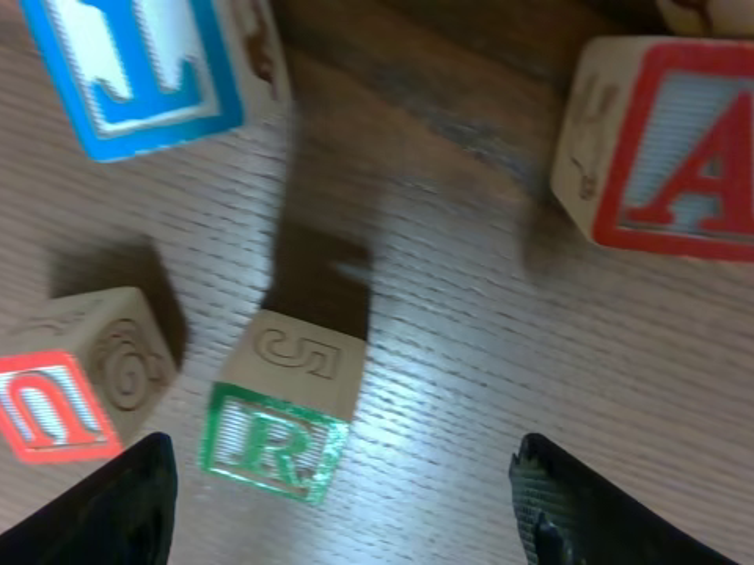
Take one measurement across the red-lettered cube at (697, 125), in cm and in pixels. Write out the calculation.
Real size ≈ 3.0 cm
Edges: (689, 254), (703, 41)
Apparent size = √((703 - 689)² + (254 - 41)²) = 213 px
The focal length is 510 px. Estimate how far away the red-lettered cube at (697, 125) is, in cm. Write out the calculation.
Depth = focal length · real size / apparent size = 510 · 3.0 / 213 = 7.2 cm
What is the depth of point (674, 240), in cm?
7.7
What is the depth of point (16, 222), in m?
0.130
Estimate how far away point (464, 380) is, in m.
0.130
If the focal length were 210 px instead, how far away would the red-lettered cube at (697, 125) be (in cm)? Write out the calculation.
Depth = focal length · real size / apparent size = 210 · 3.0 / 213 = 3.0 cm
